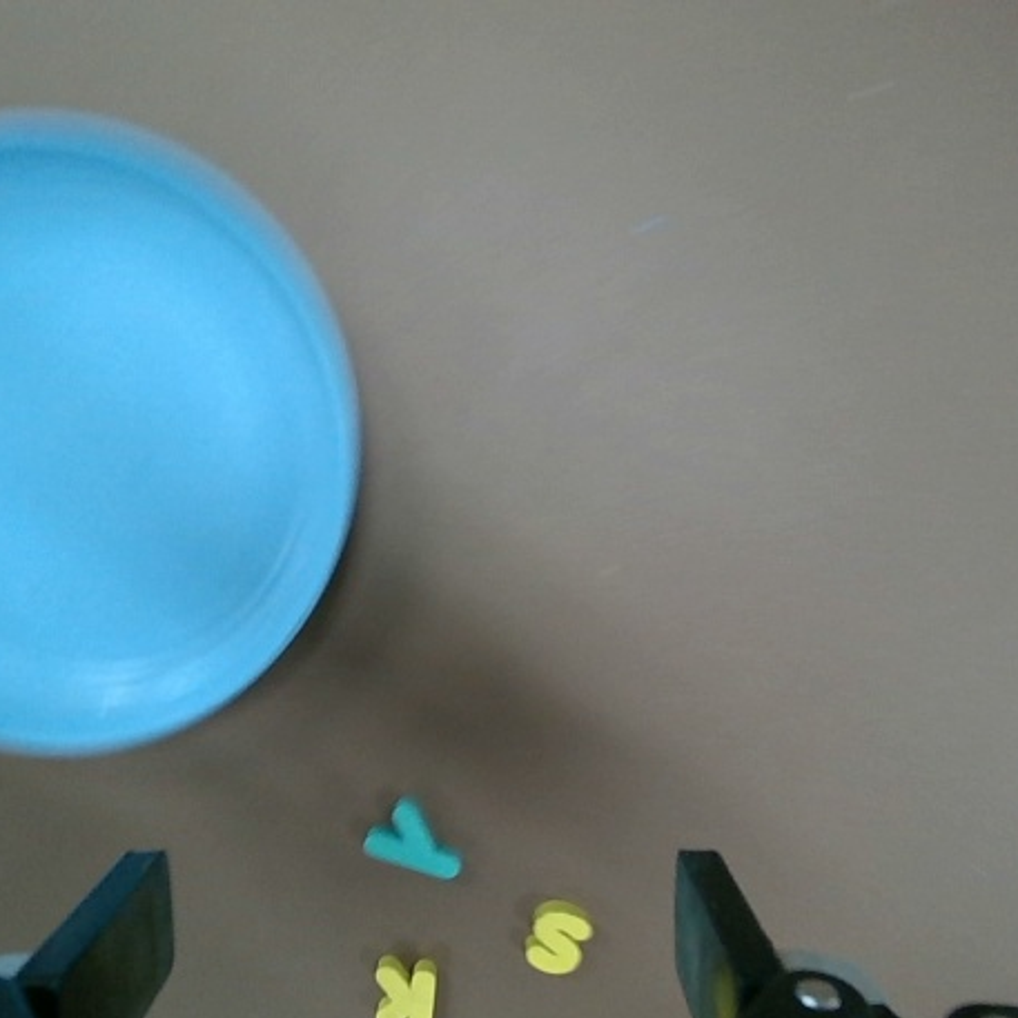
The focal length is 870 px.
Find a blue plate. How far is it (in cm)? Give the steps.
Location: (59, 406)
Edges: (59, 114), (59, 754)
Apparent size = 754 - 114 = 640 px
Actual size ≈ 21.3 cm
Depth = focal length * actual size / apparent size = 870 * 21.3 / 640 = 29.0 cm
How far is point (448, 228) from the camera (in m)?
0.287
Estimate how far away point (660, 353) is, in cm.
29.0
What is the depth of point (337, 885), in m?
0.315
